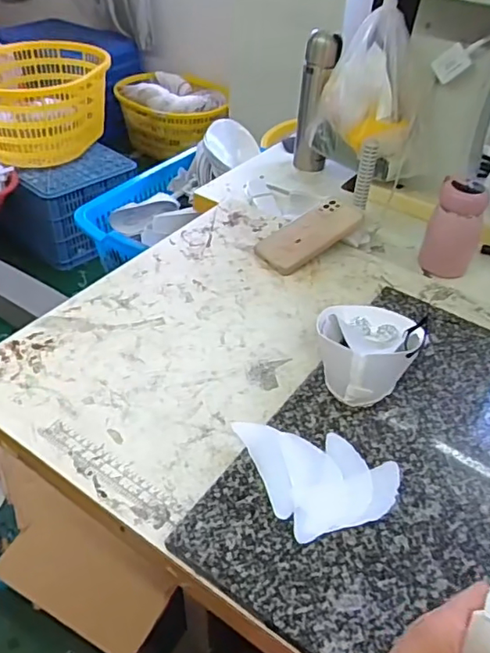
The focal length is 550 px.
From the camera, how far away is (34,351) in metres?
0.653

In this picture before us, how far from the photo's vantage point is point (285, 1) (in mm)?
2055

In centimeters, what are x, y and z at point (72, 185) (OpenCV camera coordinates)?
(-60.8, -49.8, 195.3)

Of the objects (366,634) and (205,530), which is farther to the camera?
(205,530)

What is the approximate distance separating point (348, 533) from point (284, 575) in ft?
0.229

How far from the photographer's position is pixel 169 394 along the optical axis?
24.20 inches

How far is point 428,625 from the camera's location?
13.16 inches

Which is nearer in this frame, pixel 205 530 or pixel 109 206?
pixel 205 530

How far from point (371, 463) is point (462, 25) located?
2.316ft

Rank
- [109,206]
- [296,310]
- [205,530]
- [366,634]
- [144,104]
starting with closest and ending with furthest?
[366,634]
[205,530]
[296,310]
[109,206]
[144,104]

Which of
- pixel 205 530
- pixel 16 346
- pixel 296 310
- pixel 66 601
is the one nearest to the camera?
pixel 205 530

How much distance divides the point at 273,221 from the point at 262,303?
0.211 meters

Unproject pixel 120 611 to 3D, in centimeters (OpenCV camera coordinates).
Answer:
(-22.6, 51.9, 102.2)

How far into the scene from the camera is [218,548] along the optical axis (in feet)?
1.550

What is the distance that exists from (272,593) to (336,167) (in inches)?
33.73

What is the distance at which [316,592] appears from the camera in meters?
0.449

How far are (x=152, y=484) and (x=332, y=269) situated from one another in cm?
41.7

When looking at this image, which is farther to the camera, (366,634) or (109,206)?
(109,206)

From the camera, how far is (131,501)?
520 mm

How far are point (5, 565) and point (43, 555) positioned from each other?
0.228 ft

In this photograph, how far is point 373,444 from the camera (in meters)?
0.560

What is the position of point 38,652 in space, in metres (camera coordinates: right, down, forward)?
(-0.421, 0.667, 1.154)

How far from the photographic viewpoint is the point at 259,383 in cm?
63.4
